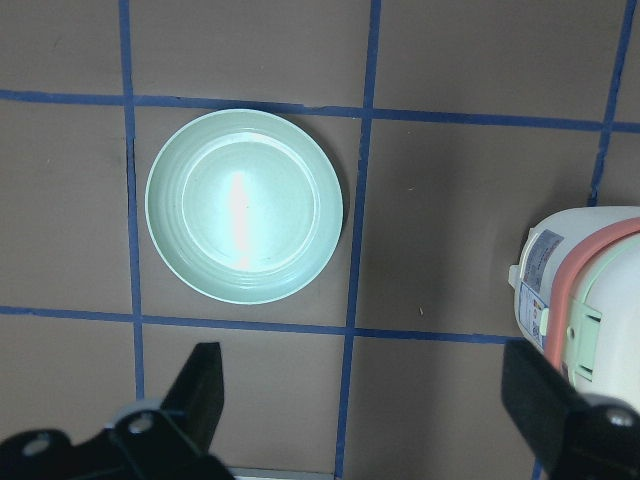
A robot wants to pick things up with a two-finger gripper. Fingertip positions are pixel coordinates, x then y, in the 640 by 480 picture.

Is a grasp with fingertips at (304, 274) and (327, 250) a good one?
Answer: No

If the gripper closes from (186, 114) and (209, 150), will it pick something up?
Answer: Yes

